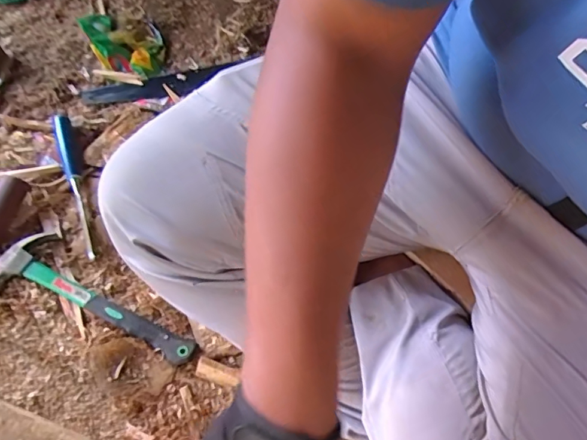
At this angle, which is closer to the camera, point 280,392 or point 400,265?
point 280,392

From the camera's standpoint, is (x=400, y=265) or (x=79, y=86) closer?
(x=400, y=265)

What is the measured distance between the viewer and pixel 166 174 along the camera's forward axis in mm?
431

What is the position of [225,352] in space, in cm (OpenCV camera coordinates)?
(-8.0, 15.8, 55.3)

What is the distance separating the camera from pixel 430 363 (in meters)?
0.404

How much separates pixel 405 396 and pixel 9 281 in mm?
486

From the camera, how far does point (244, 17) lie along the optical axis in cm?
82.4

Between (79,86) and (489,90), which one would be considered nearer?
(489,90)

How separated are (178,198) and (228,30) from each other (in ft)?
1.618

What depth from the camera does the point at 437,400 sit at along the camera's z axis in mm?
382

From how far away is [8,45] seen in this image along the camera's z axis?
0.820 m

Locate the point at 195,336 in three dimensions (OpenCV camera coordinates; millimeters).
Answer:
(-119, 142, 568)

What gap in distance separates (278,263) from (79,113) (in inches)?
22.95

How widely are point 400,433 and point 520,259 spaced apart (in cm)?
17.5

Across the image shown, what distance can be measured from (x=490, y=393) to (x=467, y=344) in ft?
0.185

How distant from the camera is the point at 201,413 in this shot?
53.6cm

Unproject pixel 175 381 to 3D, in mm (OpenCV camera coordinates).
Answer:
(-138, 189, 545)

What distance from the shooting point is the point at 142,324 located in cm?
55.8

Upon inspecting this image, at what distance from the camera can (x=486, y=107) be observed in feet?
1.221

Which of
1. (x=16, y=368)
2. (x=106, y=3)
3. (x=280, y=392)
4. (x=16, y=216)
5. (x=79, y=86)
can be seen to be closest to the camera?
(x=280, y=392)

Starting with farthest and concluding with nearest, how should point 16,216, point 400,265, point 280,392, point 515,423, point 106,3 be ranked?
point 106,3
point 16,216
point 400,265
point 515,423
point 280,392

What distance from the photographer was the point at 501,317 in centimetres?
38.1

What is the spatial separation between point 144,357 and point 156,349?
0.63 inches
